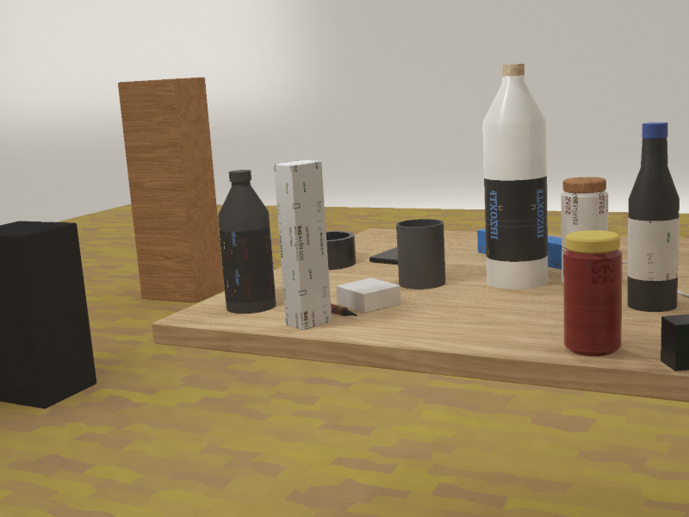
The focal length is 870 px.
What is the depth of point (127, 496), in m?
2.163
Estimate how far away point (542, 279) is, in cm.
123.7
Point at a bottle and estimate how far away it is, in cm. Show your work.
Position in the image: (515, 186)
Opposite edges: (513, 64), (518, 289)
Span in the image = √((518 - 513)² + (289 - 64)²) = 225 px
True span ≈ 31.2 cm
Distance from the camera = focal length · true span / span in the image = 870 · 31.2 / 225 = 120.6 cm
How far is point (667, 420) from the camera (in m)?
2.414
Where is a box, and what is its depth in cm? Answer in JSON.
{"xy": [368, 295], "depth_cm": 115.4}
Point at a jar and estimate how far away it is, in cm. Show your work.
Position in the image: (592, 292)
Opposite edges: (592, 230), (592, 355)
Span in the image = 355 - 230 = 125 px
True span ≈ 13.4 cm
Distance from the camera = focal length · true span / span in the image = 870 · 13.4 / 125 = 93.3 cm
